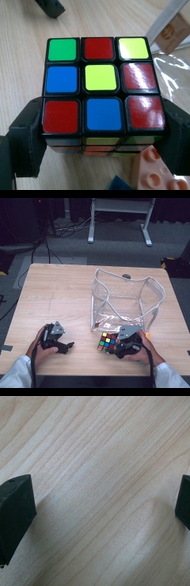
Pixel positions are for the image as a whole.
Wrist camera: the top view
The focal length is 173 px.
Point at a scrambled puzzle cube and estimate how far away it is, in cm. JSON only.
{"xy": [104, 85], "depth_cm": 8.1}
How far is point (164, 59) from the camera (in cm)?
17.5
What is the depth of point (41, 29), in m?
0.197
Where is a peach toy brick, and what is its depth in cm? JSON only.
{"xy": [153, 169], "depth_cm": 10.9}
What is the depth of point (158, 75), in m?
0.167
